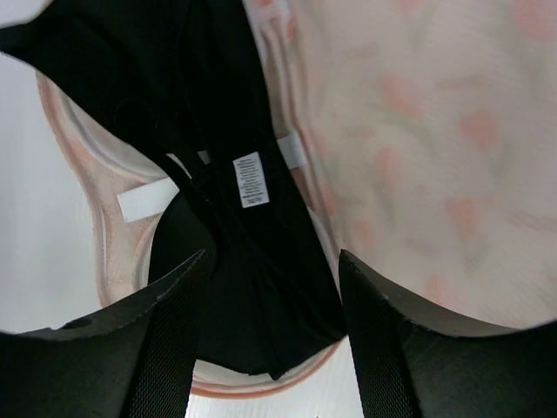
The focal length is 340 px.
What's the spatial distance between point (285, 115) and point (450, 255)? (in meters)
0.150

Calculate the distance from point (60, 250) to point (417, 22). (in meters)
0.316

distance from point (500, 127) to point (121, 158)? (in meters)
0.257

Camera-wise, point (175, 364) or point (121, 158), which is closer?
point (175, 364)

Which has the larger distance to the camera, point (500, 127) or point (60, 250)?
point (60, 250)

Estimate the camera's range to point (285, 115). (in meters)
0.230

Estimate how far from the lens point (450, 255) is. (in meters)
0.236

